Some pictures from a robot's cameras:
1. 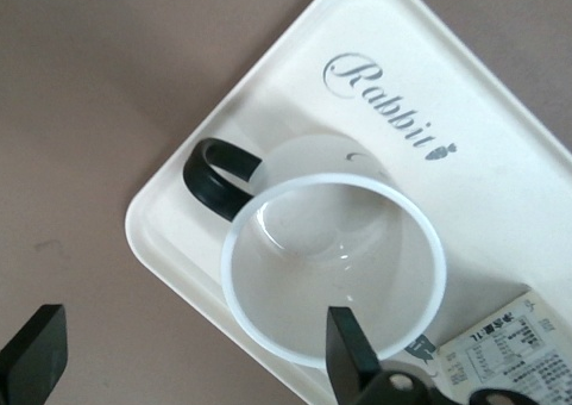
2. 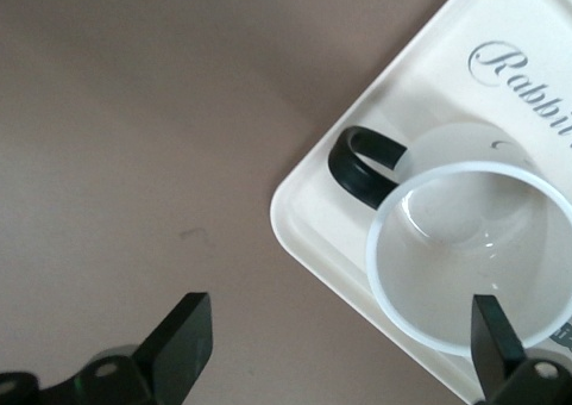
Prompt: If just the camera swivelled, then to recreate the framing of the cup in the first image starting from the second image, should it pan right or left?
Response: Right.

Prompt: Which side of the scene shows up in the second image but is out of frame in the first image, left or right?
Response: Left.

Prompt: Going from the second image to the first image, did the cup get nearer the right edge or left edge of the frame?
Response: Left edge.

